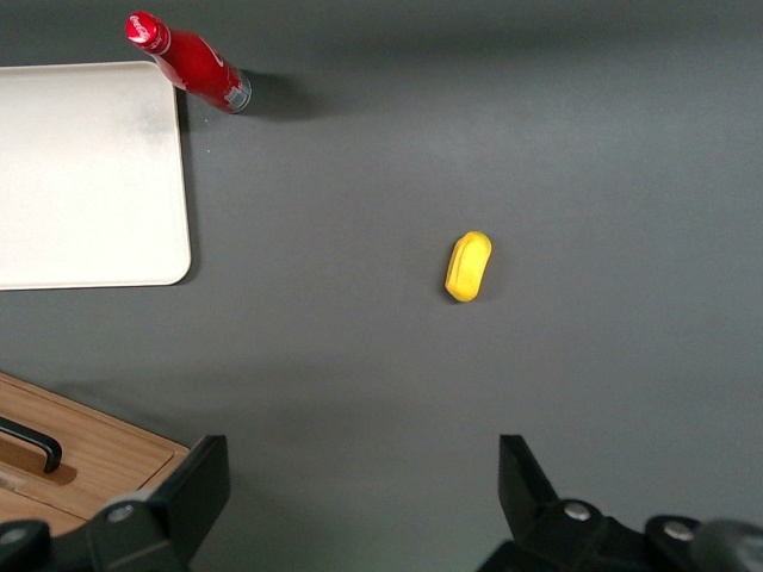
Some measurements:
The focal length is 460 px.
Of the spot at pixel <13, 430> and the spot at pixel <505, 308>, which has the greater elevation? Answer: The spot at pixel <13, 430>.
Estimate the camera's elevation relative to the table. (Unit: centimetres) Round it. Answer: 57 cm.
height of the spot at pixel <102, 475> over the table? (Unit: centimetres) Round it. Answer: 10 cm.
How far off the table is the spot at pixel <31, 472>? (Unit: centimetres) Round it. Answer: 13 cm.
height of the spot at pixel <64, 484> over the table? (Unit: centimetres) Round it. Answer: 13 cm.
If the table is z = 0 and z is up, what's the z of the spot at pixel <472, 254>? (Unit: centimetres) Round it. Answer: 4 cm.
